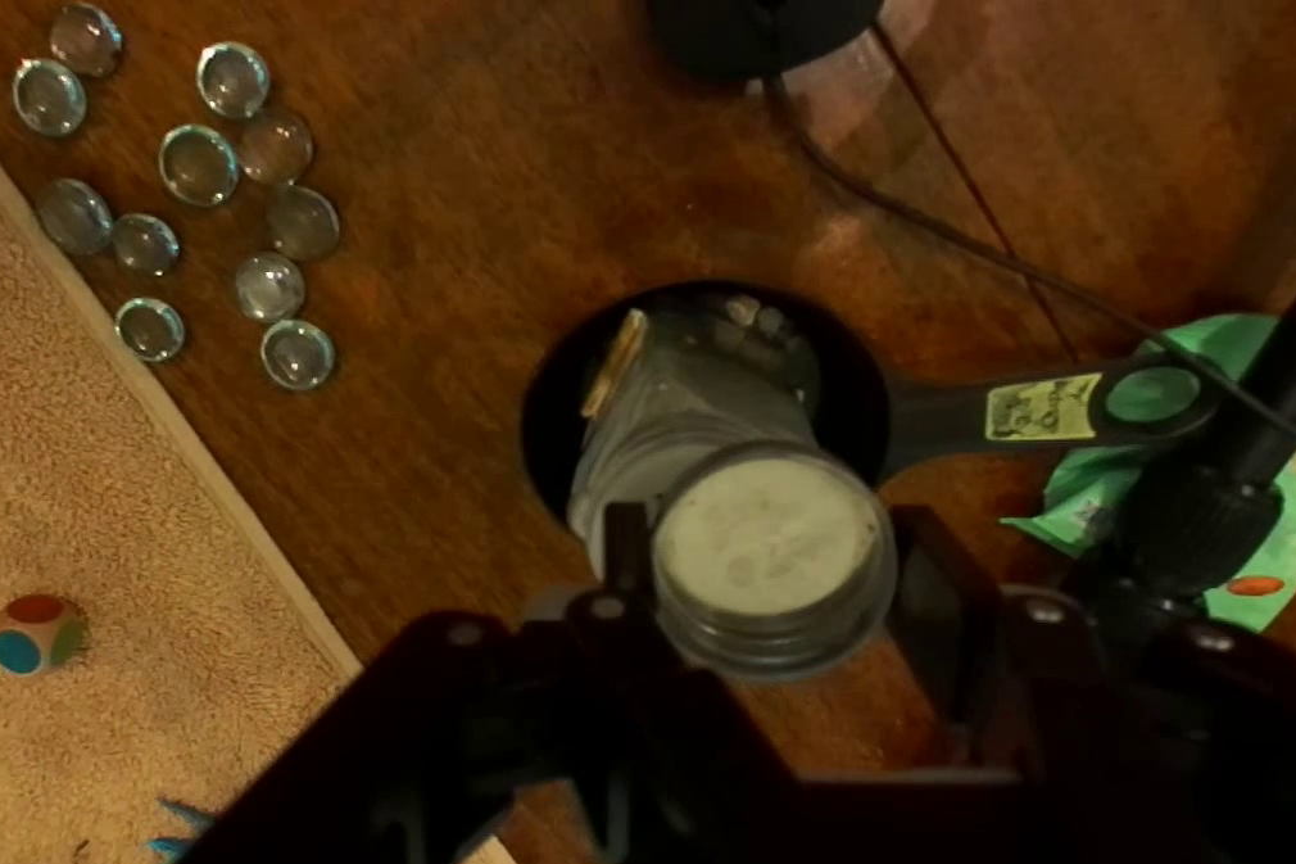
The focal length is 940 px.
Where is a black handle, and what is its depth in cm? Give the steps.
Position in the image: (1027, 412)
Edge pixels: (889, 428), (1215, 387)
Size in the image = sqrt((1215 - 889)**2 + (428 - 387)**2) = 329 px
Actual size ~ 8.0 cm
Depth = focal length * actual size / size in the image = 940 * 8.0 / 329 = 22.9 cm
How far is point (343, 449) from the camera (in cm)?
28.9
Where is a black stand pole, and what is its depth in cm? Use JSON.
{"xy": [1197, 515], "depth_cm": 23.4}
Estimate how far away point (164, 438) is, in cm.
28.9
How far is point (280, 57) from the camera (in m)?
0.247
